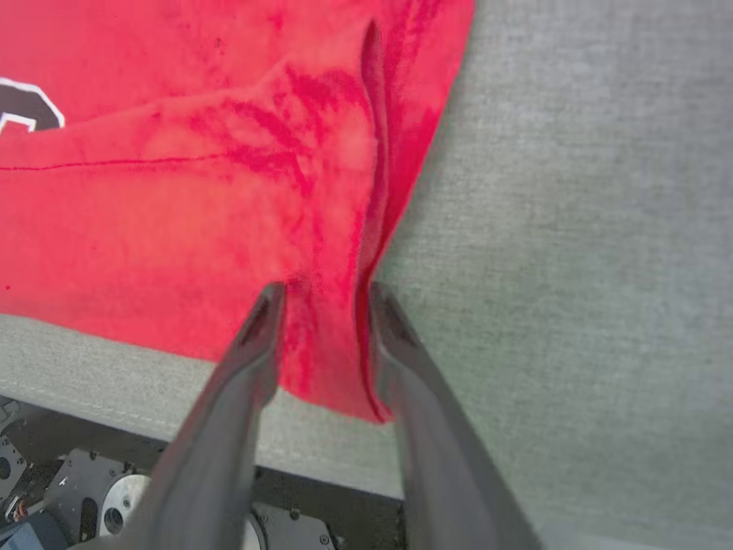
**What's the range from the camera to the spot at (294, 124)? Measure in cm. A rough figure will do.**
Approx. 12 centimeters.

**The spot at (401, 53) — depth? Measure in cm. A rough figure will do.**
Approx. 11 centimeters.

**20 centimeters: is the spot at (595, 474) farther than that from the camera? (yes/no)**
No.

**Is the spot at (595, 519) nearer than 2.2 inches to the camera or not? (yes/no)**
No.

